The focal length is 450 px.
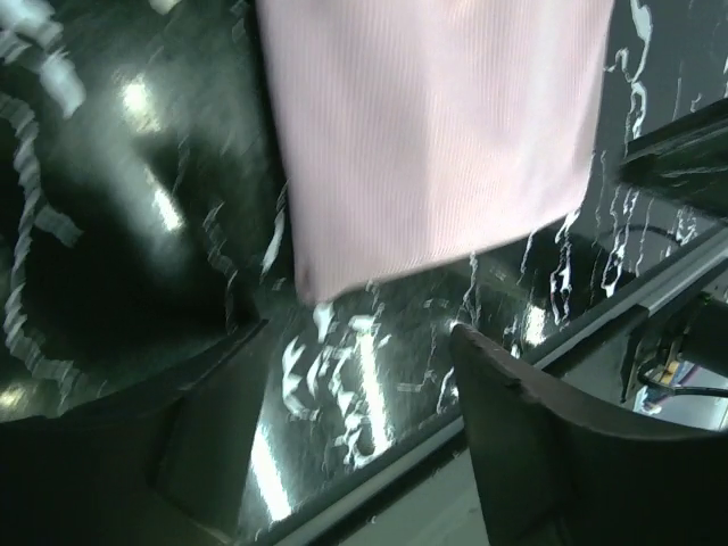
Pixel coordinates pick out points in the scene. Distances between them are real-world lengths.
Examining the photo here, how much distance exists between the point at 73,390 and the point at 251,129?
91mm

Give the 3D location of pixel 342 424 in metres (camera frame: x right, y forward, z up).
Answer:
(-0.010, 0.197, -0.066)

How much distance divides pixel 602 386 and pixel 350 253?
0.959 ft

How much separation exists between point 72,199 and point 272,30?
69 mm

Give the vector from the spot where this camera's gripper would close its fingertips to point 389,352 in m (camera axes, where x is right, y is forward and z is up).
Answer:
(0.013, 0.049, -0.014)

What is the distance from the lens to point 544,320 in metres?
0.271

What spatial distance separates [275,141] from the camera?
13.6cm

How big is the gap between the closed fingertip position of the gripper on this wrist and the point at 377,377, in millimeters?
56

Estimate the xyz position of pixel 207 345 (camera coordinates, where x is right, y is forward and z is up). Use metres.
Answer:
(-0.052, 0.145, -0.022)

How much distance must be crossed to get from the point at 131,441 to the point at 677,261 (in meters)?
0.429

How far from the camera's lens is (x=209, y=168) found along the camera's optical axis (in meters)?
0.127

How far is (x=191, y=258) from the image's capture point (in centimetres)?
13.3

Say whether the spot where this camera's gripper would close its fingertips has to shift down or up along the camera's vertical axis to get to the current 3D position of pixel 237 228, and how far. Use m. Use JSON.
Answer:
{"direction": "up", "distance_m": 0.035}

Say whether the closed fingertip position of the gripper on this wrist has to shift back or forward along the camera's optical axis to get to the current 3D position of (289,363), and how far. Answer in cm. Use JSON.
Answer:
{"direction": "forward", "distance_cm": 1.8}

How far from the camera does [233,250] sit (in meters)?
0.139

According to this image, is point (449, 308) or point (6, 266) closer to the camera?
point (6, 266)

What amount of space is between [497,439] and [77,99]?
12.5 centimetres

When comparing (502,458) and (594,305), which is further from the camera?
(594,305)

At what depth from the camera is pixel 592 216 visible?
0.263 meters

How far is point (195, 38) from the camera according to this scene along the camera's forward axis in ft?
0.374

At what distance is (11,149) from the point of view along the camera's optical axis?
3.94 inches

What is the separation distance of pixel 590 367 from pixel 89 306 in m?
0.322

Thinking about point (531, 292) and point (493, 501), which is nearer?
point (493, 501)

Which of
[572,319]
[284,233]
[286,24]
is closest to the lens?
[286,24]

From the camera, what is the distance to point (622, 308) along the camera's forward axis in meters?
0.340

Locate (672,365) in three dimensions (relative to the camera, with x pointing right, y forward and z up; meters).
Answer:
(0.285, 0.407, -0.082)

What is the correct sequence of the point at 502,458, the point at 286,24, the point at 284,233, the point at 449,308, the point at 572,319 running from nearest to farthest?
1. the point at 502,458
2. the point at 286,24
3. the point at 284,233
4. the point at 449,308
5. the point at 572,319
